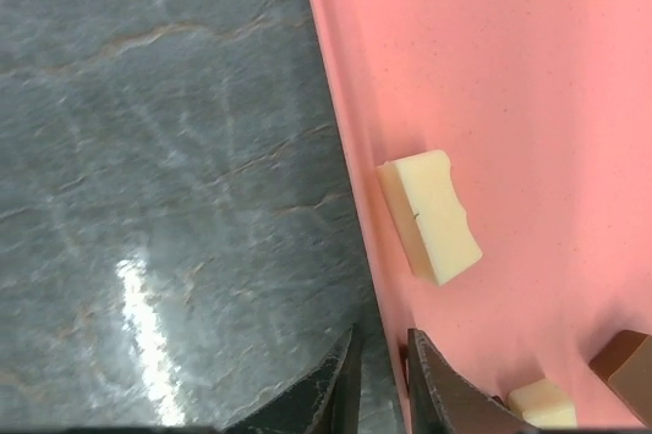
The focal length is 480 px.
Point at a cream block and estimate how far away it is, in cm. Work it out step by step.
Location: (428, 213)
Edges: (409, 157), (452, 278)
Size in the image = sqrt((452 - 409)^2 + (278 - 157)^2) = 128 px
Actual size: about 3.6 cm
Distance = focal length * actual size / size in the image = 480 * 3.6 / 128 = 13.5 cm
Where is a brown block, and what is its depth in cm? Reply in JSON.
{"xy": [634, 364], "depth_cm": 15.5}
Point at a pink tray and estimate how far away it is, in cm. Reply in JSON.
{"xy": [558, 99], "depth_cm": 14.9}
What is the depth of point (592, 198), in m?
0.157
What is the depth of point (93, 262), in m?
0.134
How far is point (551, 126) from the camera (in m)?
0.150
